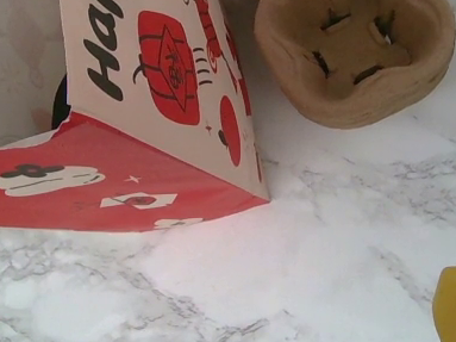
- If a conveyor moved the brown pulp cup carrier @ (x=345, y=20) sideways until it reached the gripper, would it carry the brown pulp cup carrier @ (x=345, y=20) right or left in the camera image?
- left
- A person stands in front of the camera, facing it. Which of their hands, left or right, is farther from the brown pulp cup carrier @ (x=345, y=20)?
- right
